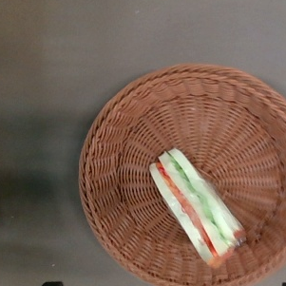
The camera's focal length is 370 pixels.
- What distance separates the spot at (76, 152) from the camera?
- It's 524 mm away.
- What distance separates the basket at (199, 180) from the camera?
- It's 431 mm away.
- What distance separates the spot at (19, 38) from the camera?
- It's 510 mm away.
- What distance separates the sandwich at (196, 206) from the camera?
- It's 411 mm away.
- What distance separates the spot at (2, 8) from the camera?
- It's 507 mm away.
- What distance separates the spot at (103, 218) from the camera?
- It's 487 mm away.
